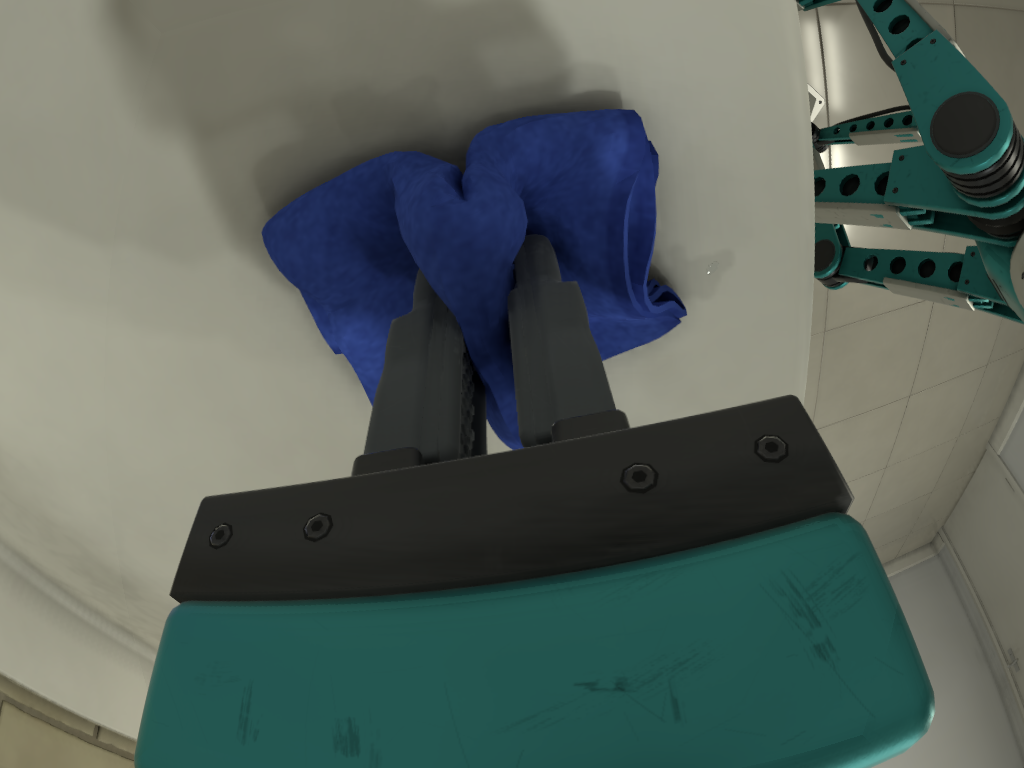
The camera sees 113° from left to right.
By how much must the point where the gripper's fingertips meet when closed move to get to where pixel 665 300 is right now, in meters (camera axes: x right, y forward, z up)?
(0.056, 0.014, -0.001)

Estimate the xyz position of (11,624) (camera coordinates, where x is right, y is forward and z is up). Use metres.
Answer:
(-0.431, 0.261, -0.207)

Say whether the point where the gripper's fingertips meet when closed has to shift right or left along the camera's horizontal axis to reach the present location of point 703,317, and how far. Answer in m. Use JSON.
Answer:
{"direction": "right", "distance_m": 0.074}

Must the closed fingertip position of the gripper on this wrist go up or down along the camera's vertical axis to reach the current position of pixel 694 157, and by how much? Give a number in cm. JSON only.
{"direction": "up", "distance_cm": 3.8}

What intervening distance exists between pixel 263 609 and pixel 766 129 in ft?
0.554

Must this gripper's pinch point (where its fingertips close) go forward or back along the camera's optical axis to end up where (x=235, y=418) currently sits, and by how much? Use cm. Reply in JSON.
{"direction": "forward", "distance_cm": 4.4}

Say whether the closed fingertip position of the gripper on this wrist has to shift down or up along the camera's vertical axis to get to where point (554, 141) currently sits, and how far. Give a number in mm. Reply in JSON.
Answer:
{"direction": "up", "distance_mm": 32}

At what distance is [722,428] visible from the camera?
64 mm

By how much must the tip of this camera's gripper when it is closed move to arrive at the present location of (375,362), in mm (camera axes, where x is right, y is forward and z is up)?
(-38, 11, -22)

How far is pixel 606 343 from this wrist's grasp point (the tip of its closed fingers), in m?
0.045

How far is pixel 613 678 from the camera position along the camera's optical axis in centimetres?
4.4

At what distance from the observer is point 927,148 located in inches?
11.12

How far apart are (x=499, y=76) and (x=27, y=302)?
20.5cm

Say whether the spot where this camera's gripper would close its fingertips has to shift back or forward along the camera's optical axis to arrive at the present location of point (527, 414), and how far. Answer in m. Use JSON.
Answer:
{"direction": "back", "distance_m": 0.062}

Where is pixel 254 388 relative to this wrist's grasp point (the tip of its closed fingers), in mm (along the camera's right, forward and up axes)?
(-95, 35, -31)

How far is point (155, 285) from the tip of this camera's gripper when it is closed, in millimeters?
121

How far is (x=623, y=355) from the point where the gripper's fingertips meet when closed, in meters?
0.061

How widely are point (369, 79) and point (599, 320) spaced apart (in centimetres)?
10.0

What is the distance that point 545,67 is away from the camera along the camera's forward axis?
0.120 metres

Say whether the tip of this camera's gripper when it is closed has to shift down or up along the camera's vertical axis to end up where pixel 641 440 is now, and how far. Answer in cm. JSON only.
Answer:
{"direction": "down", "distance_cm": 3.6}
